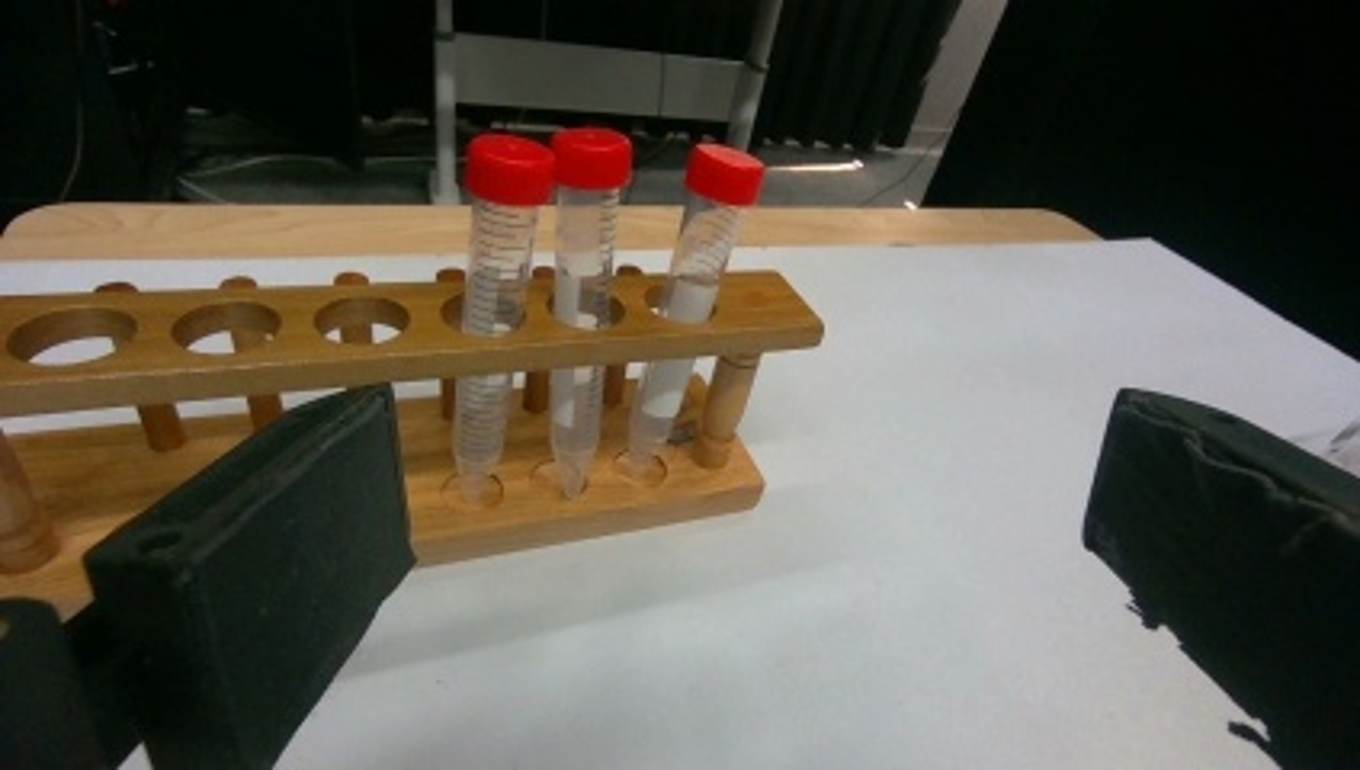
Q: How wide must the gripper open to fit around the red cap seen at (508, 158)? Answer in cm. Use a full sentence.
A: In reality, the red cap seen at (508, 158) is 2.0 cm wide.
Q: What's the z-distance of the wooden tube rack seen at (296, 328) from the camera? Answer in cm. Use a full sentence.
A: The range from the camera to the wooden tube rack seen at (296, 328) is 17.2 cm.
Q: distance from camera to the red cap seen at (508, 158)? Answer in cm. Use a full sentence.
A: The distance from the camera to the red cap seen at (508, 158) is 16.2 cm.
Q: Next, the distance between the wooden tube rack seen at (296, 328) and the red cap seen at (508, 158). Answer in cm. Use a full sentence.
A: distance from the wooden tube rack seen at (296, 328) to the red cap seen at (508, 158) is roughly 6.8 cm
